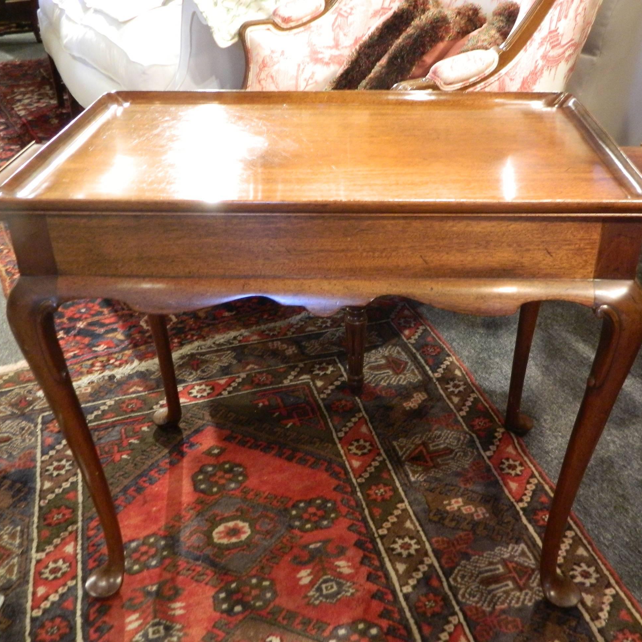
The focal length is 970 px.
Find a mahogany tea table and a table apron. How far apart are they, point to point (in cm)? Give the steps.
Mahogany tea table: pixel (331, 235), depth ≈ 106.7 cm
Table apron: pixel (326, 244), depth ≈ 107.2 cm
Gap across the image ≈ 1.1 cm
Depth gap = 107.2 − 106.7 = 0.5 cm
Straight-line distance = √(gap across the image² + depth gap²) = √(1.1² + 0.5²) = 1.2 cm
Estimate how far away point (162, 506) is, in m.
1.533
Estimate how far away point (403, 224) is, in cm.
105.8
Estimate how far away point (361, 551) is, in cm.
144.9
